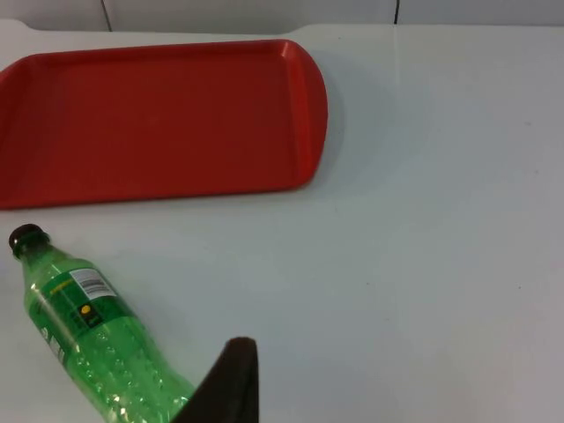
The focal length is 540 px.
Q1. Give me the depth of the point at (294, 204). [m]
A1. 0.517 m.

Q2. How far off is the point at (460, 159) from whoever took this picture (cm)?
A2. 54.5 cm.

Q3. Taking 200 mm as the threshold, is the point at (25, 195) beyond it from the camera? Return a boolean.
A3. True

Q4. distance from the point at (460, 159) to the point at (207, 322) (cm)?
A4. 30.2 cm.

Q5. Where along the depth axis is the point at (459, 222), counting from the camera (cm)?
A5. 49.3 cm.

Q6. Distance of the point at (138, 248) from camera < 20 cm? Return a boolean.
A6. False

